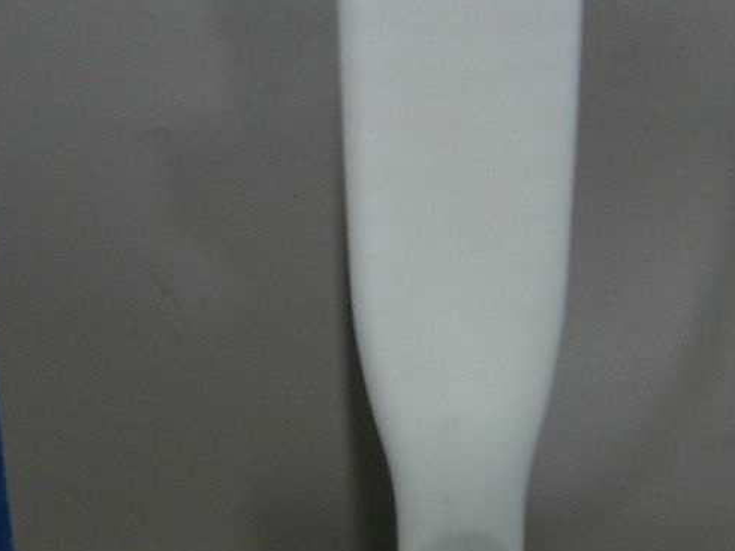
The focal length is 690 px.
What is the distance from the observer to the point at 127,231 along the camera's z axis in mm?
259

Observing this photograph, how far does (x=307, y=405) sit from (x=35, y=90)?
5.99 inches

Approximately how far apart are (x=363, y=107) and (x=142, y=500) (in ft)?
0.736

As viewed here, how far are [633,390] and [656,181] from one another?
3.11 inches

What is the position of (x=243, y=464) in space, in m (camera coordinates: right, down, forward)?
(-0.049, 0.074, 0.278)

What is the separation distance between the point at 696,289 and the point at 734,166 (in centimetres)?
4.6

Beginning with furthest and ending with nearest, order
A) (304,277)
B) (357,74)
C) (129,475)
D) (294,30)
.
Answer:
1. (129,475)
2. (304,277)
3. (294,30)
4. (357,74)

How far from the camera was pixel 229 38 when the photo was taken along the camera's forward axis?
9.48 inches

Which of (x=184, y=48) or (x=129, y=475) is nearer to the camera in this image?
(x=184, y=48)

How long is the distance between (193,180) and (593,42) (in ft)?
0.491

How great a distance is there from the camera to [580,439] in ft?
0.876

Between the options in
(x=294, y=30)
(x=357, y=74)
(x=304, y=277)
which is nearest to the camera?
(x=357, y=74)

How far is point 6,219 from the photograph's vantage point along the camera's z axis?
0.856ft

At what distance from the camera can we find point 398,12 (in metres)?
0.111

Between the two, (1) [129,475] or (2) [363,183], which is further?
(1) [129,475]

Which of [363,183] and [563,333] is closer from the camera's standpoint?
[363,183]

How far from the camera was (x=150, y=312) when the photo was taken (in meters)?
0.266

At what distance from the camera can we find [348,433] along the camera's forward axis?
272 mm

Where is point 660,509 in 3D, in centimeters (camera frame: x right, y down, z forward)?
(11.5, 9.2, 27.1)

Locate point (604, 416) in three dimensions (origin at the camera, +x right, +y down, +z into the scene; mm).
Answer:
(91, 54, 264)

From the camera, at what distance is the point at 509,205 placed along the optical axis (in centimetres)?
11.7

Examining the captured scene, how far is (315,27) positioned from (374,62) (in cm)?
13.6

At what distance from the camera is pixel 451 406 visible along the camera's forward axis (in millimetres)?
125
